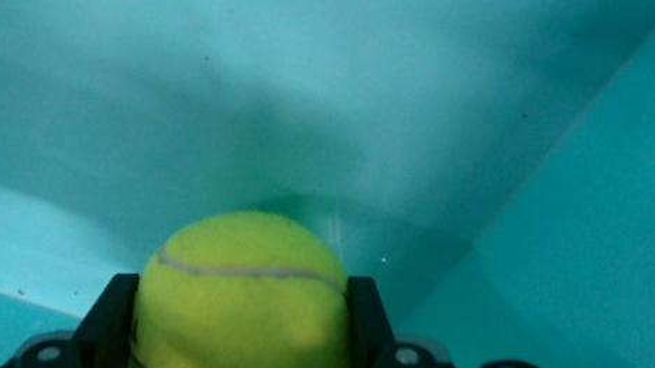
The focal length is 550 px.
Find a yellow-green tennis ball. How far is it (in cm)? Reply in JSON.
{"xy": [240, 327], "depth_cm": 12.5}
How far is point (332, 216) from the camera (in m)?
0.185
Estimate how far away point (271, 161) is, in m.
0.175
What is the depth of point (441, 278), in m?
0.194
